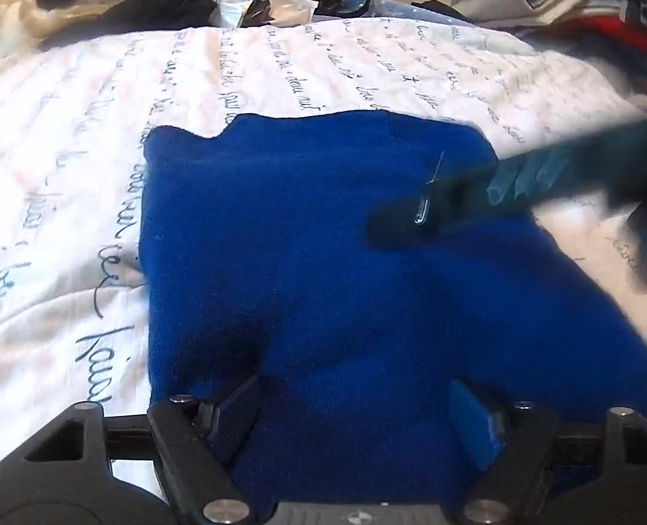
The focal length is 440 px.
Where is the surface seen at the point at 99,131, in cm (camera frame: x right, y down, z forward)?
(-18.3, -10.7, 31.6)

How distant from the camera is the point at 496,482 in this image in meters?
0.065

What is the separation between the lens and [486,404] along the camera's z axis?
10.4 centimetres

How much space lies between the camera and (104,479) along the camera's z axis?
0.064m

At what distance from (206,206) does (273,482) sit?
128mm

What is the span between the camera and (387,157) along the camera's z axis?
9.64 inches

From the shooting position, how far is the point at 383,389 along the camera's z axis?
146 mm

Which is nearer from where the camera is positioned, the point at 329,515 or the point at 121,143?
the point at 329,515

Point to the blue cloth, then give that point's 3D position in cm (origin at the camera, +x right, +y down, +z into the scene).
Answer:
(340, 262), at (0.7, 0.0, 18.0)

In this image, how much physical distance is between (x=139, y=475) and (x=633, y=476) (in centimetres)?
13.9

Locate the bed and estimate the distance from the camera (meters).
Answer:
[38, 191], 0.247 meters

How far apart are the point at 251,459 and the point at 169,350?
0.162 ft

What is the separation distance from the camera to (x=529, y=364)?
15.1cm

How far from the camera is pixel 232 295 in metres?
0.166

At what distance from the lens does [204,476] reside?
7.0cm

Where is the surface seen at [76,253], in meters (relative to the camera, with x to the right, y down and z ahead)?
(-0.129, -0.006, 0.205)

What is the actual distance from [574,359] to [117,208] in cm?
24.5

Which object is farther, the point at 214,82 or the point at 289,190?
the point at 214,82
